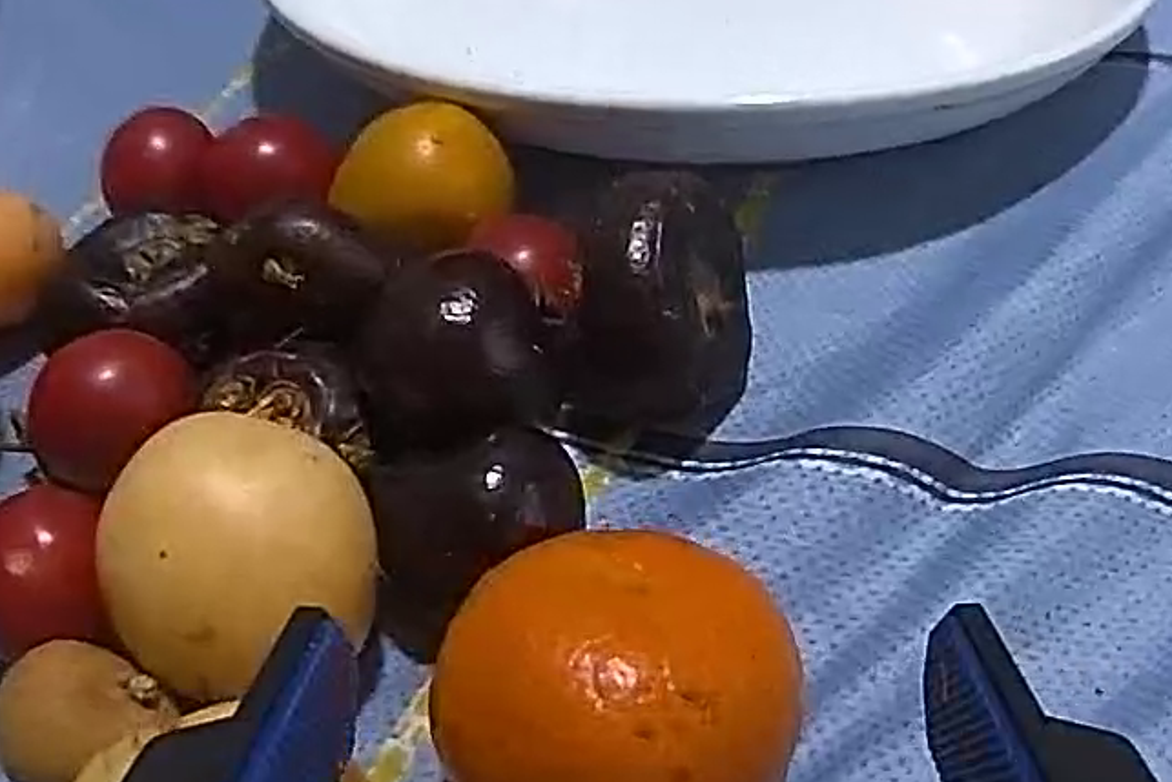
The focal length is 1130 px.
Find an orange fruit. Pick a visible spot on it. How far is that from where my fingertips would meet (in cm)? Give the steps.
Where the fingertips would meet: at (654, 652), depth ≈ 12.9 cm
Orange fruit: at (613, 715), depth ≈ 12.0 cm
Ahead = object depth − fingertip depth = 12.0 − 12.9 = -0.9 cm
Right of the fingertips ≈ -0.5 cm
Down from the fingertips ≈ 0.5 cm
Distance = √(ahead² + right² + down²) = √((-0.9)² + (-0.5)² + 0.5²) = 1.1 cm
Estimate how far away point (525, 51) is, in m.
0.28
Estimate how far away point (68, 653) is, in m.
0.14
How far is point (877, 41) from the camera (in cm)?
28.4
